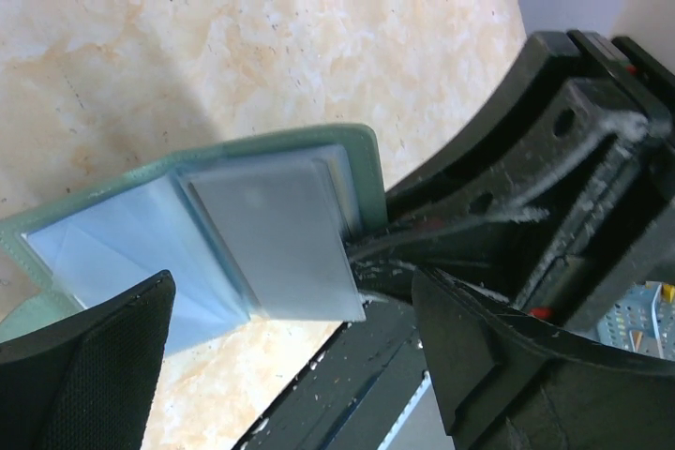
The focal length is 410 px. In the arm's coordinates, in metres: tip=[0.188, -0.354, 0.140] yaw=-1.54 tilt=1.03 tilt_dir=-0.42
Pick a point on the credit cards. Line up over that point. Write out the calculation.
Credit cards: pixel (278, 238)
Spot straight below the gripper: (246, 268)
Gap right in the image ≈ 0.005 m
Gap up in the image ≈ 0.014 m
Image right, in the arm's axes = (cos(yaw), sin(yaw)) = (cos(-1.54), sin(-1.54)) = (0.031, -1.000)
Image up, in the arm's axes = (-sin(yaw), cos(yaw)) = (1.000, 0.031)
Move = gap right × image right + gap up × image up = 0.005 × (0.031, -1.000) + 0.014 × (1.000, 0.031) = (0.014, -0.005) m
New position = tip + move = (0.188, -0.354) + (0.014, -0.005) = (0.202, -0.359) m
Distance to move = √(0.014² + (-0.005)²) = 0.015 m
Lined up to begin with (within 0.02 m)? 0.015 < 0.02, so yes
